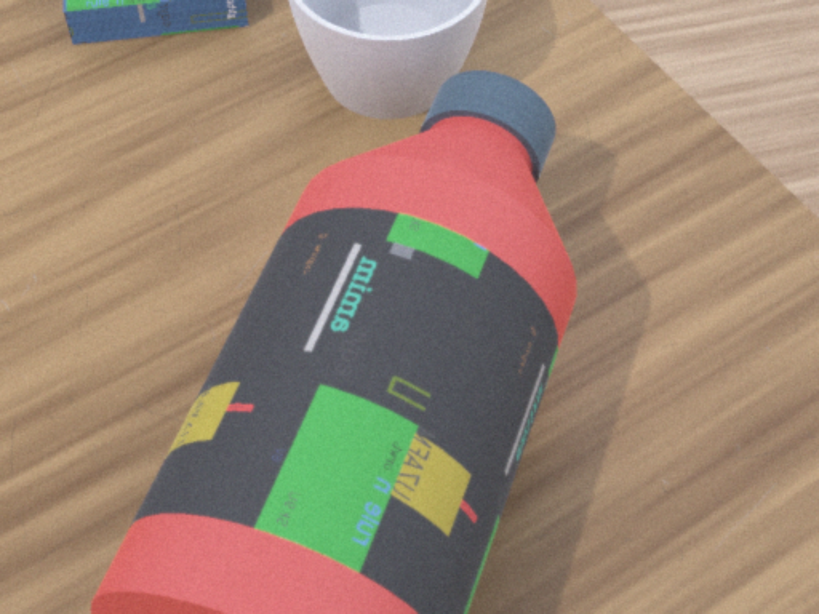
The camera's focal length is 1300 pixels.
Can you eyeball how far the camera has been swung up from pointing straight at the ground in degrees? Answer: roughly 33°
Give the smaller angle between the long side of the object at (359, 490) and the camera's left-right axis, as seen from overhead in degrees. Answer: roughly 70°
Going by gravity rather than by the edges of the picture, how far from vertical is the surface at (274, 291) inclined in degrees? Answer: roughly 47°
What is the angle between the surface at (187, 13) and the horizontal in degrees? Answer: roughly 90°
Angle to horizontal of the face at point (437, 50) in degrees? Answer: roughly 83°
